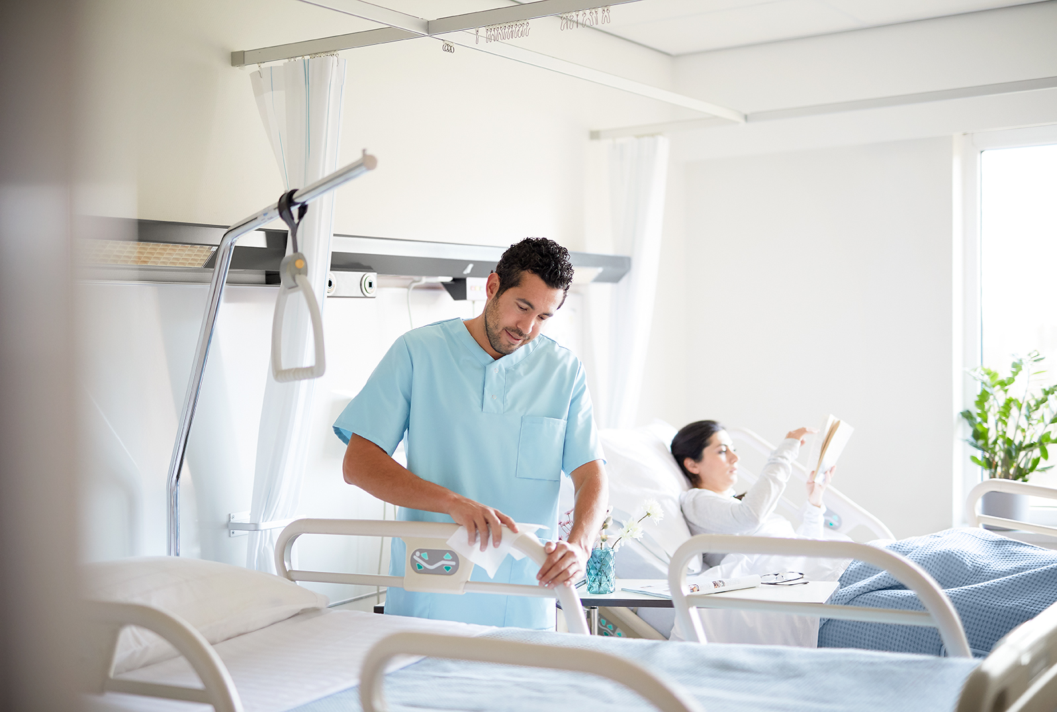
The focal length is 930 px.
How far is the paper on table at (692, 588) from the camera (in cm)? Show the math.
Opposite edges: (623, 590), (760, 579)
Actual size ≈ 37.0 cm
Size in the image = √((760 - 623)² + (590 - 579)²) = 137 px
Distance = focal length · actual size / size in the image = 930 · 37.0 / 137 = 251.2 cm
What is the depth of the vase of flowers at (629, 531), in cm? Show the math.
Opposite edges: (650, 499), (589, 593)
Actual size ≈ 29.7 cm
Size in the image = √((650 - 589)² + (593 - 499)²) = 112 px
Distance = focal length · actual size / size in the image = 930 · 29.7 / 112 = 246.6 cm
